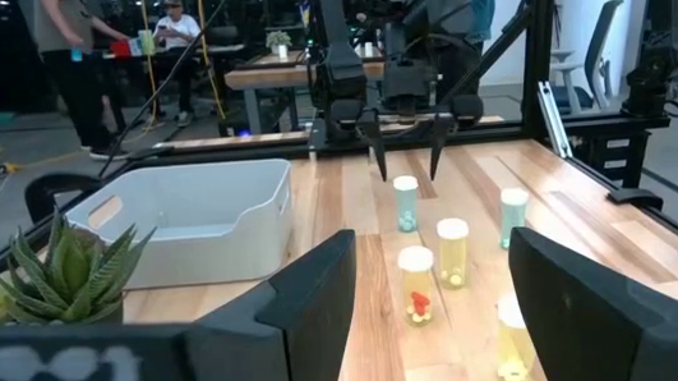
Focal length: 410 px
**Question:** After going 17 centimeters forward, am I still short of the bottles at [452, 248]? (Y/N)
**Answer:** Y

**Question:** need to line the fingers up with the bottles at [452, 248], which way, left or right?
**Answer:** right

